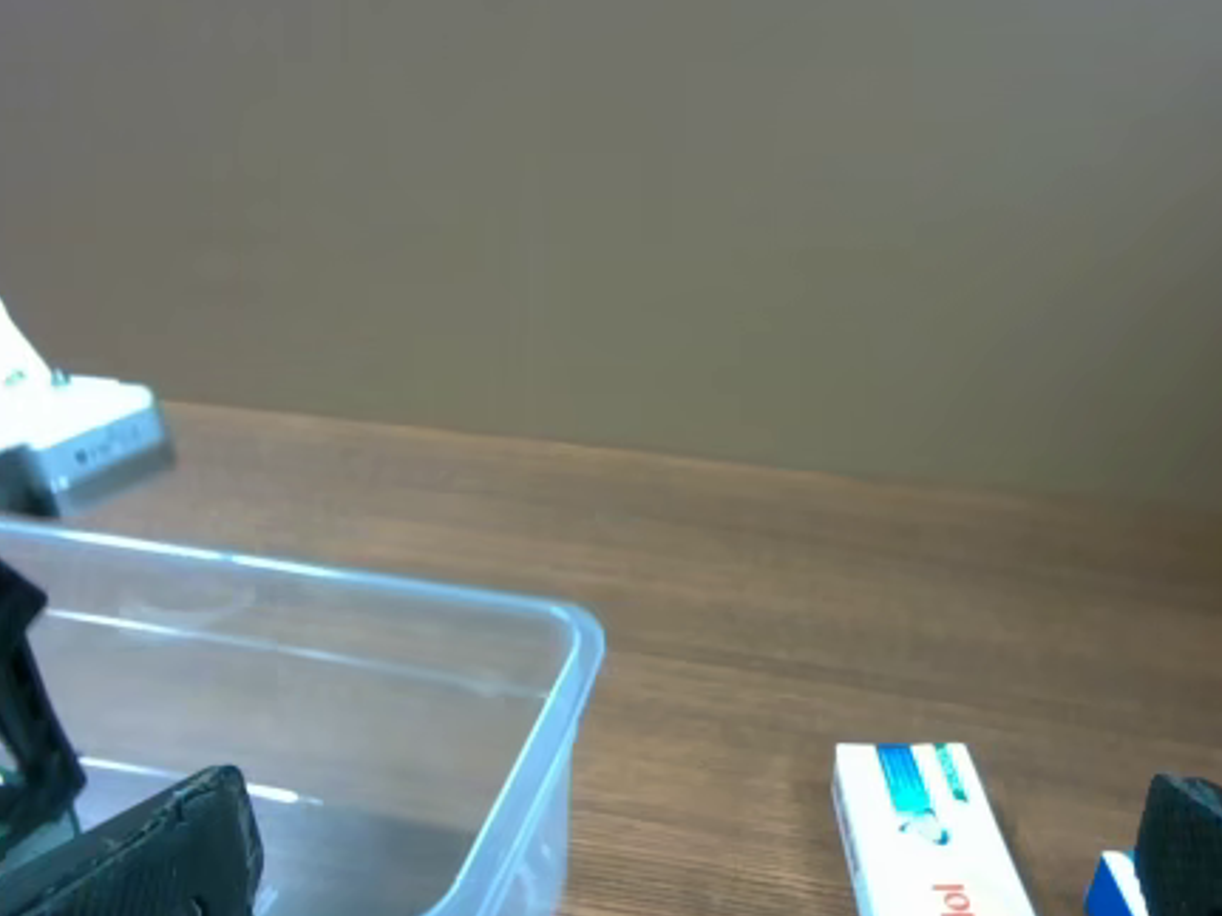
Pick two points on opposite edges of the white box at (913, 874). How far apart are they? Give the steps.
Physical size ≈ 5.4 cm
Endpoints: (853, 888), (1008, 854)
Size in the image = √((1008 - 853)² + (888 - 854)²) = 159 px
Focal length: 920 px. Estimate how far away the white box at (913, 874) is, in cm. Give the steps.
Depth = focal length × physical size / size in the image = 920 × 5.4 / 159 = 31.2 cm
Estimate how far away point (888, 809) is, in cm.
32.6
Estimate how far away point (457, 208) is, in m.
0.588
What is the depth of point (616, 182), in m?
0.569
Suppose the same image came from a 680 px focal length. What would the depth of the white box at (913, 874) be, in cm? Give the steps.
Depth = focal length × physical size / size in the image = 680 × 5.4 / 159 = 23.1 cm
